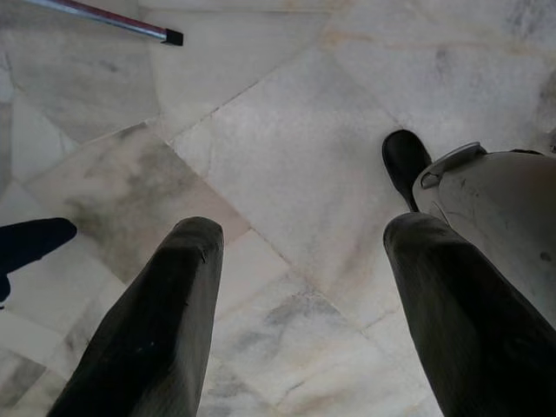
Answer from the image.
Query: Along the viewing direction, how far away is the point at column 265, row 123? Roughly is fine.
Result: around 64 cm
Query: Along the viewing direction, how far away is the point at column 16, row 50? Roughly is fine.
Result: around 69 cm
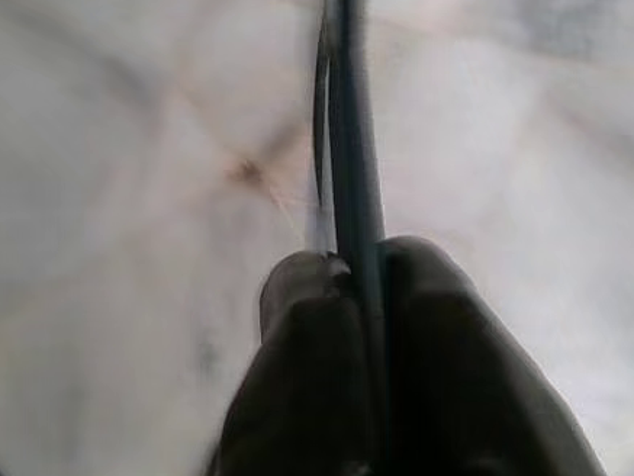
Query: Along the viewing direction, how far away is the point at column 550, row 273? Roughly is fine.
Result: around 64 cm
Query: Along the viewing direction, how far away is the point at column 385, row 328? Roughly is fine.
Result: around 7 cm
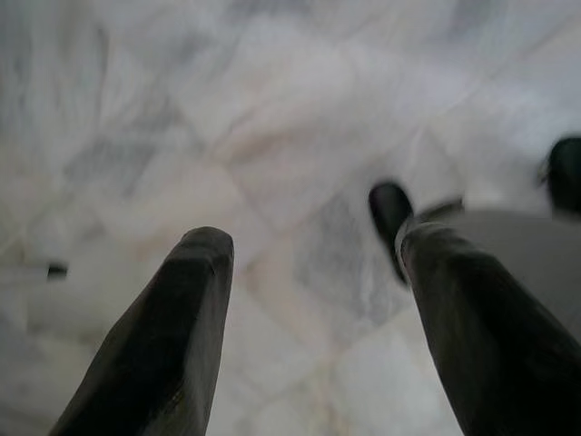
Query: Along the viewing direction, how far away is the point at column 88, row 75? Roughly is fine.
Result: around 68 cm
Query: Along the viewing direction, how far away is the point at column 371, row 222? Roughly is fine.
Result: around 64 cm
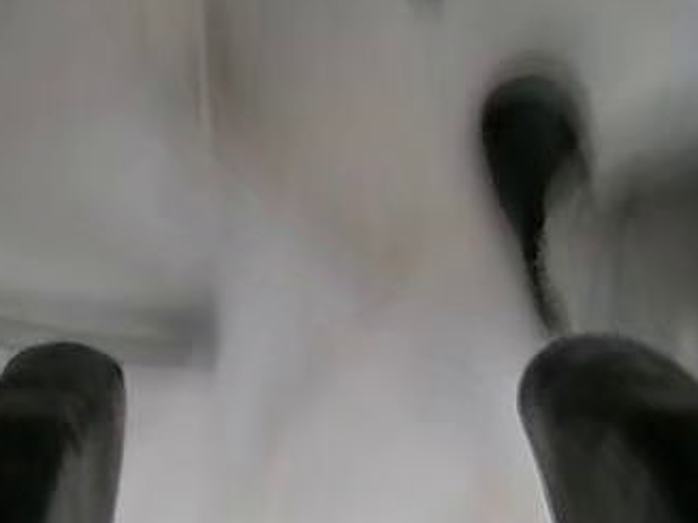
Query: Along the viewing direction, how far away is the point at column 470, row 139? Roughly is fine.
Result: around 62 cm
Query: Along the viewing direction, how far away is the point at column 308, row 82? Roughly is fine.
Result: around 63 cm
